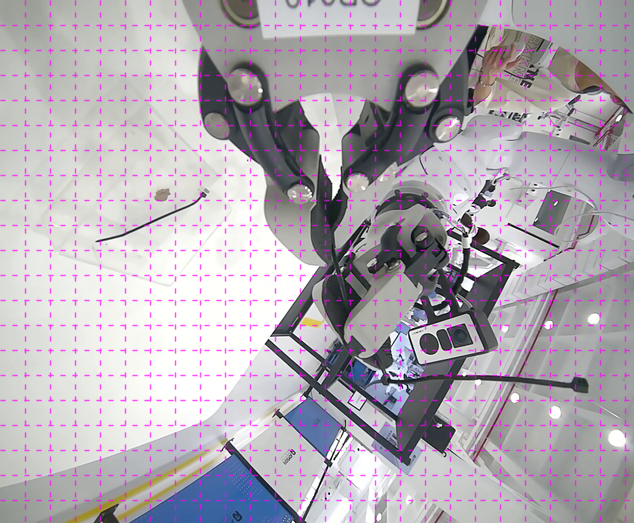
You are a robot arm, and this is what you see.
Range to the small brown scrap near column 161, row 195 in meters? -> Estimated at 0.21 meters.
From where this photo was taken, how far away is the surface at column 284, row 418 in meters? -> I'd say 3.93 meters.
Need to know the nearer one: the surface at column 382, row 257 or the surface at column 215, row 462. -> The surface at column 382, row 257 is nearer.
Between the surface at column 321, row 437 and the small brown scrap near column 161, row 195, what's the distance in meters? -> Estimated: 5.04 meters.
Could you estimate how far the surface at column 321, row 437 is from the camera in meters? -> The camera is 4.07 meters from the surface at column 321, row 437.
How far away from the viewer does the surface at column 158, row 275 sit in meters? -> 0.25 meters.
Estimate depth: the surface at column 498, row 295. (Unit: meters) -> Roughly 0.83 meters from the viewpoint.
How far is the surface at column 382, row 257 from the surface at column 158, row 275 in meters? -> 0.23 meters
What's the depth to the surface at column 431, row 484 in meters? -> 2.99 meters.
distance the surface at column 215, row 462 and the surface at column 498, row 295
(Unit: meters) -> Around 3.29 meters.
